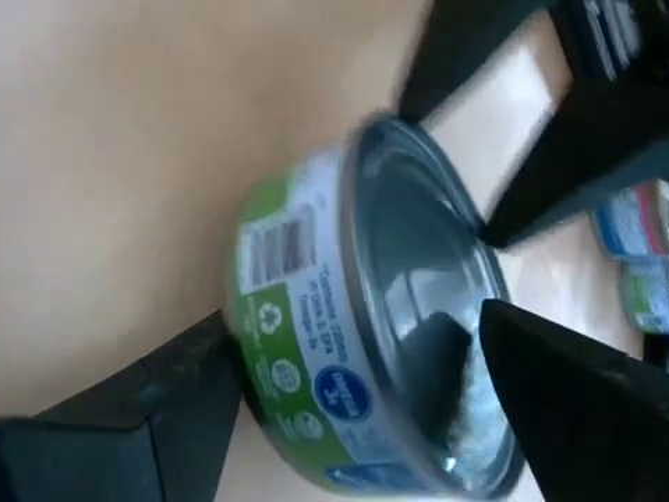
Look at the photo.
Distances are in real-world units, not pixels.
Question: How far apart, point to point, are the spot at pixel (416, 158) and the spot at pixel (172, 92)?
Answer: It comes to 56 mm.

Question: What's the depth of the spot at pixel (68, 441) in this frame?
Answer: 45 mm from the camera.

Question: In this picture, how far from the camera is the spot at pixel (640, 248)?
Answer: About 335 mm.

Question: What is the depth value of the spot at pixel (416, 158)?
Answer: That's 108 mm.

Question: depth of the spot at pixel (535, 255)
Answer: I'd estimate 241 mm.

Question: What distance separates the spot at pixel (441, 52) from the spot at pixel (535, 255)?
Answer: 164 mm

